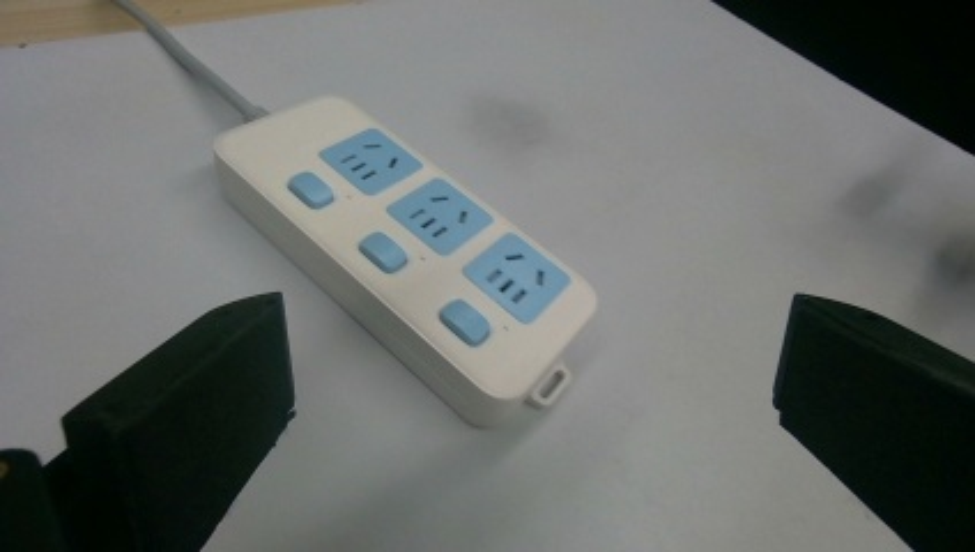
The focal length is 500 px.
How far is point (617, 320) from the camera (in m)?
0.237
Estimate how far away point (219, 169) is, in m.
0.210
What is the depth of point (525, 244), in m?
0.213
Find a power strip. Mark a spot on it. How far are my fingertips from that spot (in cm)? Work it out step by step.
Where the fingertips would meet: pixel (530, 309), depth ≈ 11.4 cm
Power strip: pixel (465, 297), depth ≈ 18.9 cm
Forward = object depth − fingertip depth = 18.9 − 11.4 = 7.5 cm
Right of the fingertips ≈ -1.8 cm
Down from the fingertips ≈ 0.1 cm
Total distance = √(forward² + right² + down²) = √(7.5² + (-1.8)² + 0.1²) = 7.7 cm
